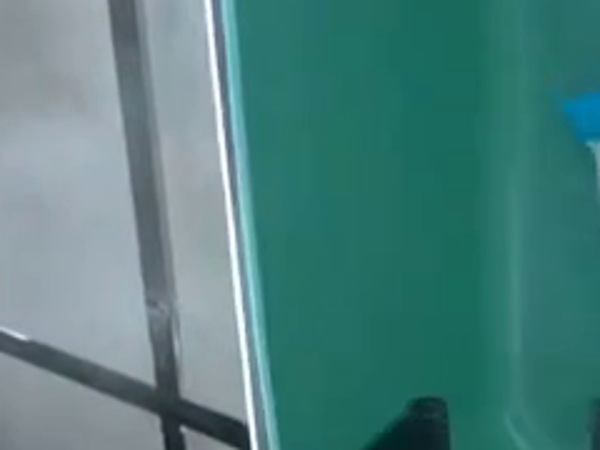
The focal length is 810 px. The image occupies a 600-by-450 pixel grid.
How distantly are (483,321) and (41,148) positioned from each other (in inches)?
69.17

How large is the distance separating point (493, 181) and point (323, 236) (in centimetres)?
5.5

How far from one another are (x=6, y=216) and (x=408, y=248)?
1.948m

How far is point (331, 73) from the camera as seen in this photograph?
16.7 cm

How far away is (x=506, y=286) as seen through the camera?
211 mm

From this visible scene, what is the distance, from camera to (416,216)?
191 millimetres

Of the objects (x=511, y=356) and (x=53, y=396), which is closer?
(x=511, y=356)

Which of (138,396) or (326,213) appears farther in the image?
(138,396)

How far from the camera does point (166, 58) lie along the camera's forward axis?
1540 millimetres

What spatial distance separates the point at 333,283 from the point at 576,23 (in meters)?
0.083

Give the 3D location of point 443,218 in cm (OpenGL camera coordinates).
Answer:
(3.6, 0.2, -19.7)

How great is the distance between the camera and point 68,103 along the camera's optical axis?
1756 mm

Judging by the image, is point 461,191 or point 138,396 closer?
point 461,191

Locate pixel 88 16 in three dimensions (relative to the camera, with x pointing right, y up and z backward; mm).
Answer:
(-383, 387, -1648)

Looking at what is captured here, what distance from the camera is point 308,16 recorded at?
0.527ft

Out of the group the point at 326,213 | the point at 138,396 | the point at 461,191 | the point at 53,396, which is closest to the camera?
the point at 326,213

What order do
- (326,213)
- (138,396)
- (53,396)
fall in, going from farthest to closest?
(53,396), (138,396), (326,213)

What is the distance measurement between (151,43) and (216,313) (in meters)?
0.513

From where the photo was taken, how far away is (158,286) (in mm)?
1724

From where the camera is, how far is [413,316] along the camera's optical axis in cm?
19.7

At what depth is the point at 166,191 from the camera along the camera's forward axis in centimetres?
163.4

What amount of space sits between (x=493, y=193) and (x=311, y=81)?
0.065m

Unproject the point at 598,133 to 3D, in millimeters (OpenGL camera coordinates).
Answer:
(68, 21, -179)
